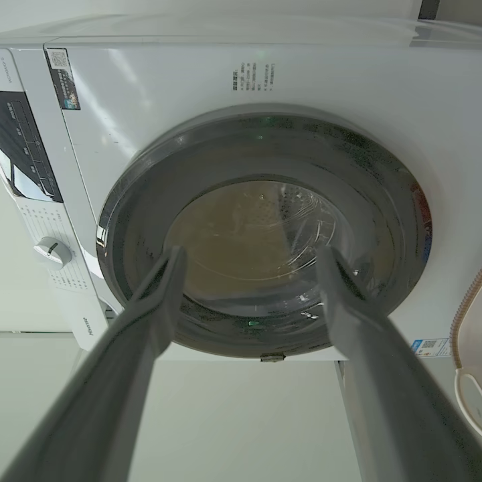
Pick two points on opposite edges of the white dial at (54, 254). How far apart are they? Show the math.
Actual size: about 5.3 cm
Opposite edges: (40, 240), (64, 264)
Apparent size = sqrt((64 - 40)^2 + (264 - 240)^2) = 34 px
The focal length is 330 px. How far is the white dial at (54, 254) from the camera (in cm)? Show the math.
Depth = focal length * actual size / apparent size = 330 * 5.3 / 34 = 51.4 cm
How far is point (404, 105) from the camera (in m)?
0.39
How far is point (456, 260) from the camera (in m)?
0.55
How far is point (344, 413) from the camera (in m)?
1.32
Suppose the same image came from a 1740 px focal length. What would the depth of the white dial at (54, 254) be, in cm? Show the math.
Depth = focal length * actual size / apparent size = 1740 * 5.3 / 34 = 271.2 cm
